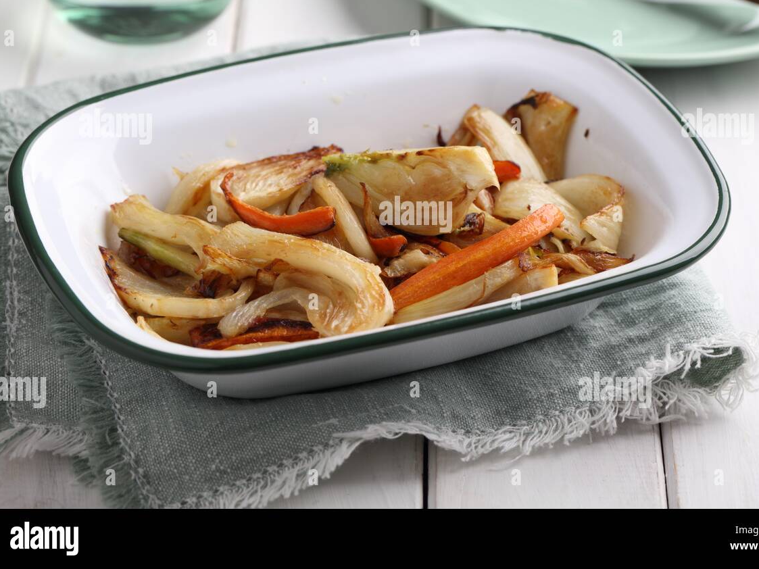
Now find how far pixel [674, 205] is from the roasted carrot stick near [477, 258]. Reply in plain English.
approx 6.9 cm
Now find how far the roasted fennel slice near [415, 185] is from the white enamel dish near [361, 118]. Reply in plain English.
approx 6.4 cm
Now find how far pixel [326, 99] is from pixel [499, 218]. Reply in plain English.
approx 8.0 cm
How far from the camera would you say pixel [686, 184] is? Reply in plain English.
Looks like 49.0 cm.
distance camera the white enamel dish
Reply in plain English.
Looks like 54.6 cm.
